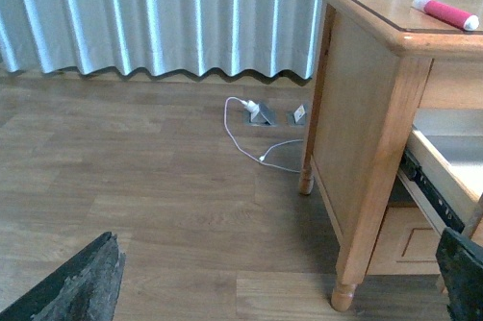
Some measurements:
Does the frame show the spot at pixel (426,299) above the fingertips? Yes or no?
No
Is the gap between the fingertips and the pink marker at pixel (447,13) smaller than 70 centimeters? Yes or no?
Yes
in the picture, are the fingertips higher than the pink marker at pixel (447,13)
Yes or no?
No
